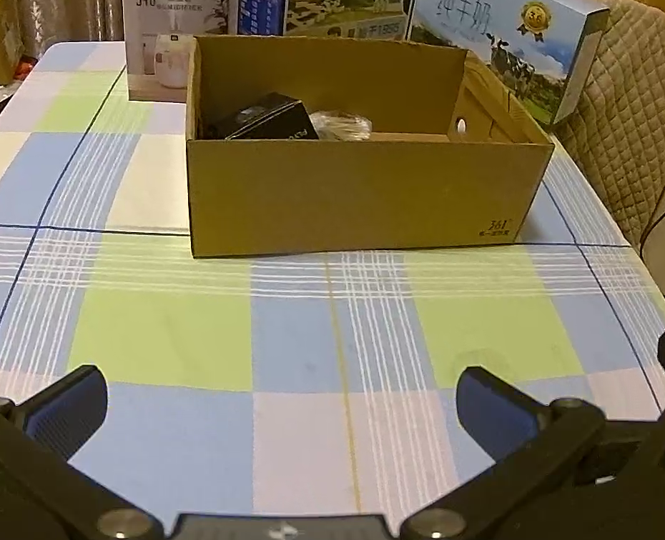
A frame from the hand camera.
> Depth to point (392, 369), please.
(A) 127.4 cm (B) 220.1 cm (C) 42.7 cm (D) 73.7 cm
(C)
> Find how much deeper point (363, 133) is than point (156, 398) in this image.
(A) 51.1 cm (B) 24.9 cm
(B)
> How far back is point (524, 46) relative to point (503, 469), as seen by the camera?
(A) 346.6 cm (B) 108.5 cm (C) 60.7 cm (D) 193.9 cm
(C)
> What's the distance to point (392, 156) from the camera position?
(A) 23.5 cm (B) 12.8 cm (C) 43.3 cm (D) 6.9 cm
(C)
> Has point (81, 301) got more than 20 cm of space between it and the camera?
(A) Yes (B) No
(A)
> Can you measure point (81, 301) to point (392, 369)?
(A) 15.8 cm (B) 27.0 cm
(B)
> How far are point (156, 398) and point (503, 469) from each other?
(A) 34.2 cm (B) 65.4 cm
(A)
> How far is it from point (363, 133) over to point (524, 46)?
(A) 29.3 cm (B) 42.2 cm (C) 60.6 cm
(A)
